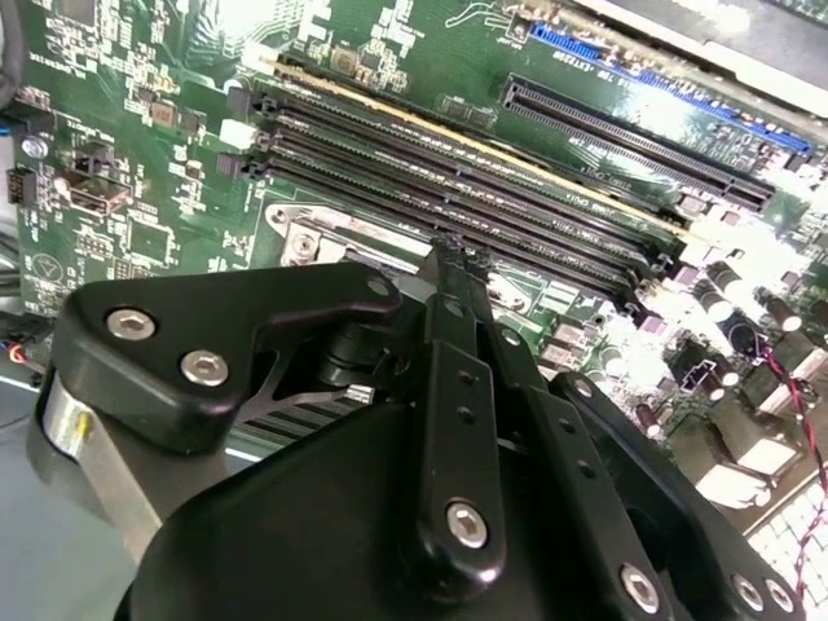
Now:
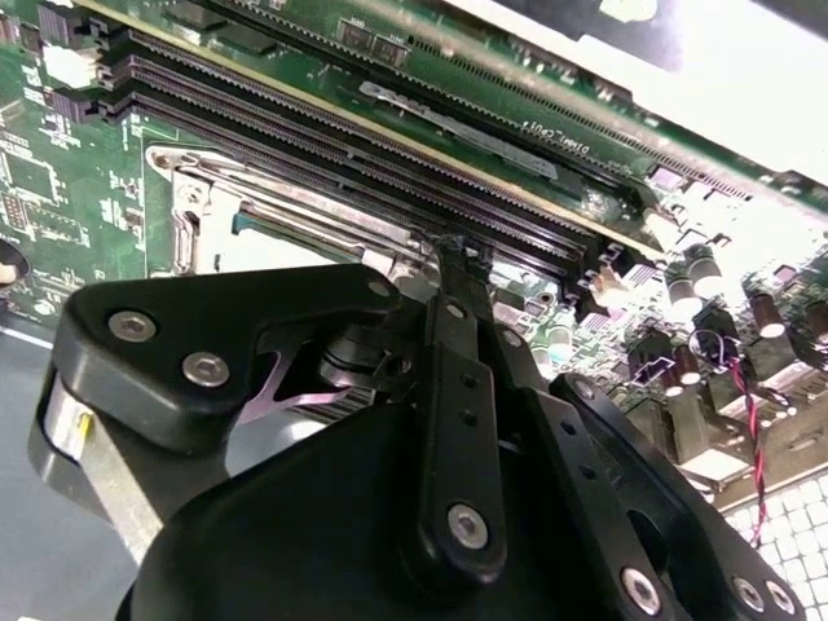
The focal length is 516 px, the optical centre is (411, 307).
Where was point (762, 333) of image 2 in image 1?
[784, 327]
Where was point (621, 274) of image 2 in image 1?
[671, 278]
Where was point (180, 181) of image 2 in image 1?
[295, 232]
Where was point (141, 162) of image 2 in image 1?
[257, 220]
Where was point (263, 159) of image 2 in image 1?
[371, 208]
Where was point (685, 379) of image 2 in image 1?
[725, 380]
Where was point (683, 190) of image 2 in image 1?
[705, 214]
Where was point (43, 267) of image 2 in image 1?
hidden
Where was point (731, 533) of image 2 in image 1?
on the gripper
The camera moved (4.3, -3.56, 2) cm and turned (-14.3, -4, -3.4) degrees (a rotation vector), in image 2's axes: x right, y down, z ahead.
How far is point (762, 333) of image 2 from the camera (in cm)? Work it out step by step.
Match in image 1: (784, 327)
Lens distortion: small
Without the rotation = (784, 327) rotated by (14.3, 4, 3.4) degrees = (851, 219)
Disparity in y = 219 - 333 = -114 px
Pixels from centre = 219 - 307 = -88 px
Depth = (focal length * move down - pixels from centre * move ahead) / disparity = (516 * (-3.56) - (-88) * 2) / (-114) = (-1836.96 - (-176)) / (-114) = -1660.96 / (-114) = 14.6 cm
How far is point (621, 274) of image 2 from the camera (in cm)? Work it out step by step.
Match in image 1: (671, 278)
Lens distortion: small
Without the rotation = (671, 278) rotated by (14.3, 4, 3.4) degrees = (736, 159)
Disparity in x = 736 - 621 = 115 px
Pixels from centre = 736 - 411 = 325 px
Depth = (focal length * move right - pixels from centre * move ahead) / disparity = (516 * 4.3 - 325 * 2) / 115 = (2218.8 - 650) / 115 = 1568.8 / 115 = 13.6 cm
